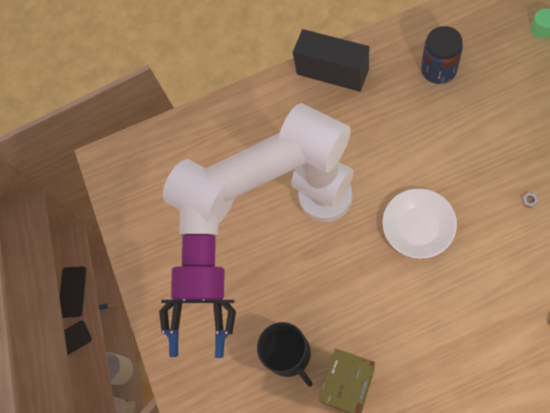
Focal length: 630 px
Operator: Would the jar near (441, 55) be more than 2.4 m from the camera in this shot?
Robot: no
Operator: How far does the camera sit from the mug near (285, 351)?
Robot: about 1.19 m
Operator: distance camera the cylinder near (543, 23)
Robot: about 1.31 m
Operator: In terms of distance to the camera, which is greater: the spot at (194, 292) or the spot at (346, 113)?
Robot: the spot at (346, 113)
